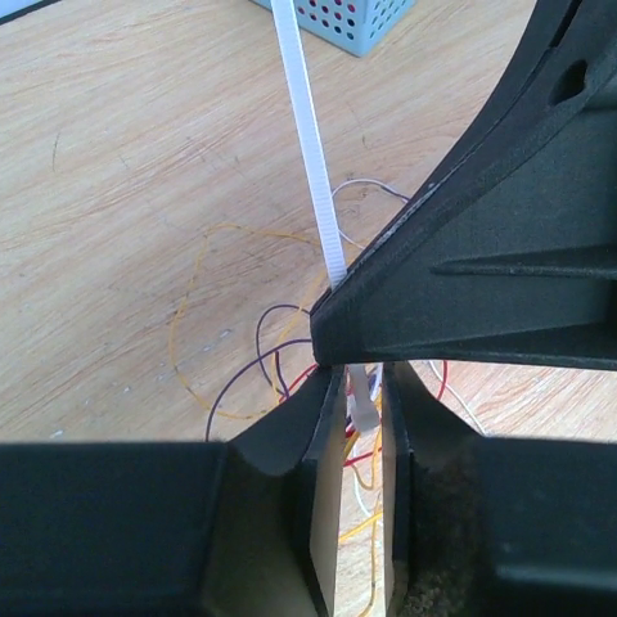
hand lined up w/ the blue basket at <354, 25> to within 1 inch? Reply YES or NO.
NO

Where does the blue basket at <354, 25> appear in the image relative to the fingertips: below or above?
The blue basket at <354, 25> appears above the fingertips in the image.

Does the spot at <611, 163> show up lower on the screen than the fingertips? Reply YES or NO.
NO.

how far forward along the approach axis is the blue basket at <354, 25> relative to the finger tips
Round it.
Projected onto the approach axis, the distance from the fingertips to the blue basket at <354, 25> comes to 0.43 meters.

